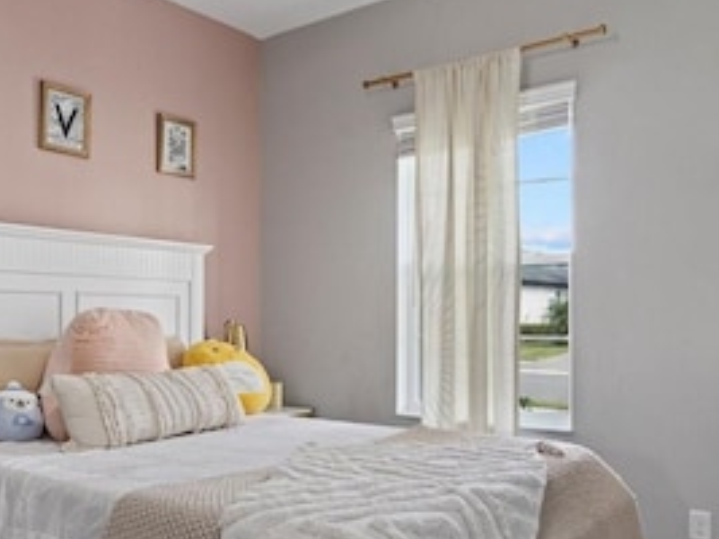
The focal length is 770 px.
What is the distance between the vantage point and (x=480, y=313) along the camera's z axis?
11.6ft

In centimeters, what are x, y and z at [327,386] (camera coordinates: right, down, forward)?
(-19, 64, 411)

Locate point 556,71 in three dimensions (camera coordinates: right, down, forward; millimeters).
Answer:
(831, -843, 3489)

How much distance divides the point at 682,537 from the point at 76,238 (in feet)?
9.16

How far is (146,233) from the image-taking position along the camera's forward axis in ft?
12.3

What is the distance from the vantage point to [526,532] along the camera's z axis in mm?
1843

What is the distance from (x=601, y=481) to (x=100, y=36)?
2.89m

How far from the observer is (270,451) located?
2.45m

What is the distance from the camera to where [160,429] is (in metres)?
2.61

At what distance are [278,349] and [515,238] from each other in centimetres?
151

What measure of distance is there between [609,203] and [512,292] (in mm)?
538

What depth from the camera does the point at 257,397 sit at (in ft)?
10.9

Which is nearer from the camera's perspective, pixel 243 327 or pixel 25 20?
pixel 25 20

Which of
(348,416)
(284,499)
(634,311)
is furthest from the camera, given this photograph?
(348,416)

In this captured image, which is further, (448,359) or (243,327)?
(243,327)

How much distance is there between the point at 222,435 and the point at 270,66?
2442 millimetres

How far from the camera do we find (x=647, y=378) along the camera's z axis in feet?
10.5

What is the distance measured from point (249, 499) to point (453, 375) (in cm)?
199

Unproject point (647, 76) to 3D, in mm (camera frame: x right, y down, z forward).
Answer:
(1136, -759, 3268)

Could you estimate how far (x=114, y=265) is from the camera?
348 centimetres

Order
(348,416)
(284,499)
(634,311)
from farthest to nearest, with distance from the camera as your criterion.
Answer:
(348,416)
(634,311)
(284,499)

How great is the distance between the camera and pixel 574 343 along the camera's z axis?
11.1 feet

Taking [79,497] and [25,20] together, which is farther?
[25,20]
